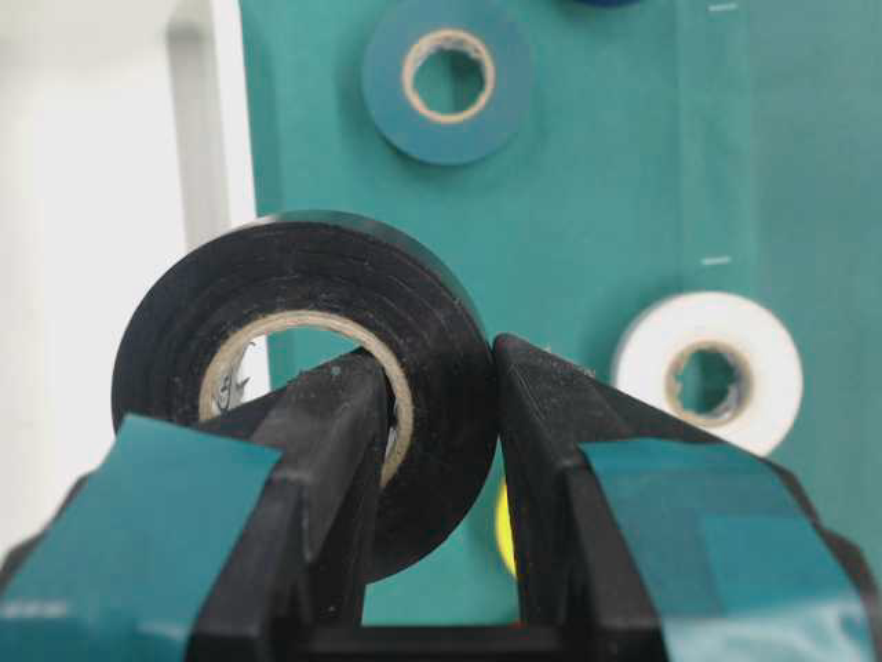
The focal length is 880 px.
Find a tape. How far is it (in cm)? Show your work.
Position in the image: (421, 28)
Opposite edges: (363, 82), (531, 82)
Apparent size = 531 - 363 = 168 px
True size ≈ 7.0 cm
Depth = focal length · true size / apparent size = 880 · 7.0 / 168 = 36.7 cm
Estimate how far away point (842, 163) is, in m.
0.382
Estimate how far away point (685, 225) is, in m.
0.386
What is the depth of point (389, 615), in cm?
40.5
